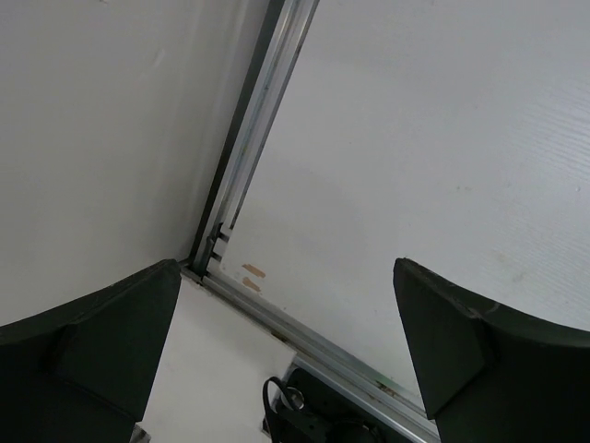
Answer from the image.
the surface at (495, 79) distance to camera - 30.3 cm
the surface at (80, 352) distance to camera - 8.4 cm
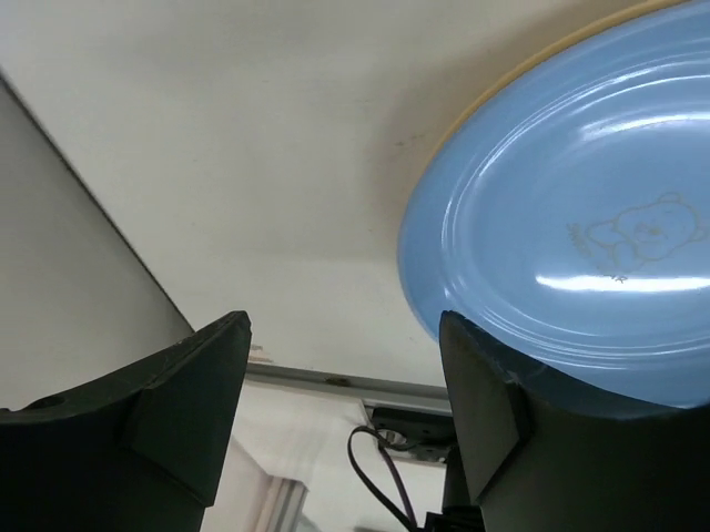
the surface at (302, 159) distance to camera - 20.8 cm
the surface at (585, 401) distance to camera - 6.9 cm
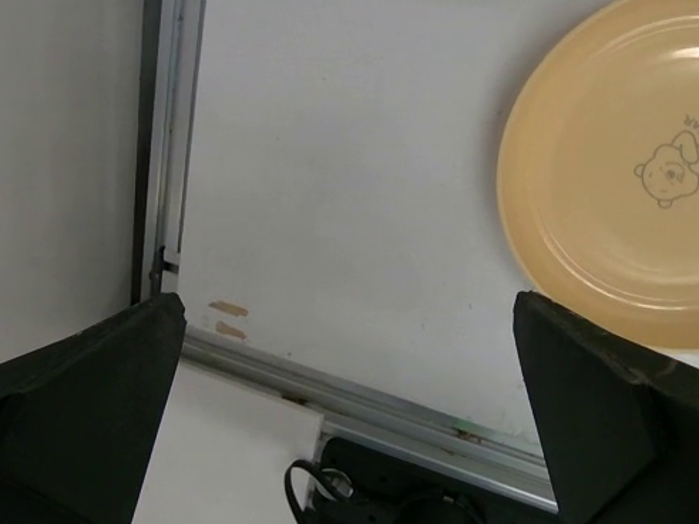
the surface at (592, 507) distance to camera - 9.9 cm
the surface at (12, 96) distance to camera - 33.7 cm
